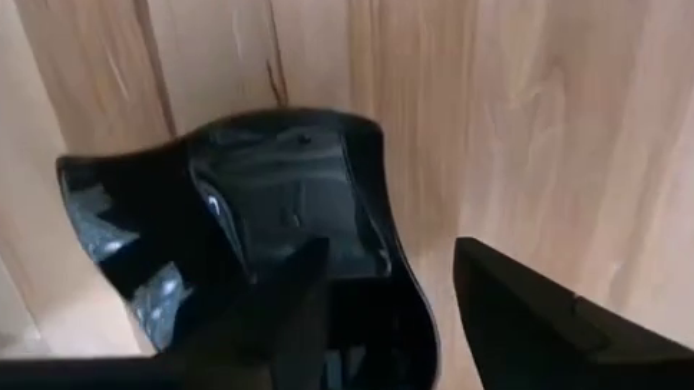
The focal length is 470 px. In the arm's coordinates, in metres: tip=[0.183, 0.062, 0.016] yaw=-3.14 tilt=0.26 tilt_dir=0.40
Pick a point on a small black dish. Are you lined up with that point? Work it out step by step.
Small black dish: at (274, 227)
Spot straight below the gripper: (415, 194)
Error right in the picture ≈ -0.034 m
Error up in the picture ≈ -0.002 m
Picture right, in the arm's axes = (cos(yaw), sin(yaw)) = (cos(-3.14), sin(-3.14)) = (-1.000, -0.002)
Picture up, in the arm's axes = (-sin(yaw), cos(yaw)) = (0.002, -1.000)
Move = error right × picture right + error up × picture up = -0.034 × (-1.000, -0.002) + (-0.002) × (0.002, -1.000) = (0.034, 0.002) m
New position = tip + move = (0.183, 0.062) + (0.034, 0.002) = (0.217, 0.064) m
Distance to move = √(0.034² + 0.002²) = 0.034 m
Lined up (within 0.02 m)? 0.034 ≥ 0.02, so no
